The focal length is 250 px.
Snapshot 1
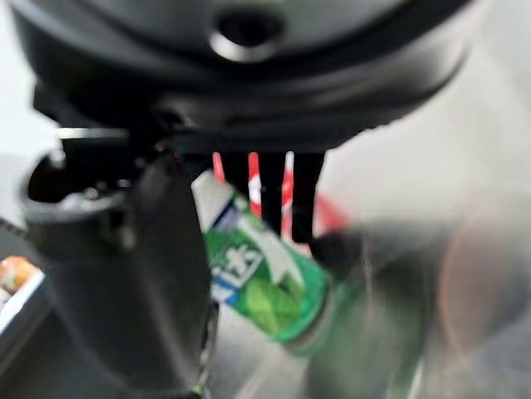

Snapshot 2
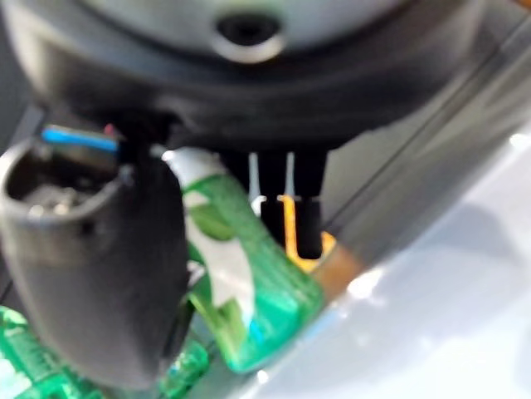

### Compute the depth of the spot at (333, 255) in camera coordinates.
0.154 metres

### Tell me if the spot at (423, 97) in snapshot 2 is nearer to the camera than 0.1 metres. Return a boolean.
True

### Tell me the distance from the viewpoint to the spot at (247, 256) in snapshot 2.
0.077 metres

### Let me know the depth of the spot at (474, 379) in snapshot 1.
0.076 metres

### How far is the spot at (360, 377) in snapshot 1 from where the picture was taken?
0.092 metres

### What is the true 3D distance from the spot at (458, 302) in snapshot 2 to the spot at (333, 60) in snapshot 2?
0.060 metres

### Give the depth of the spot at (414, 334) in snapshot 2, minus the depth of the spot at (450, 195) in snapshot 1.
-0.048 metres

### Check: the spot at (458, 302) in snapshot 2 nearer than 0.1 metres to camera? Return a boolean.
True

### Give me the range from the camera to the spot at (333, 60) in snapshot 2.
0.049 metres

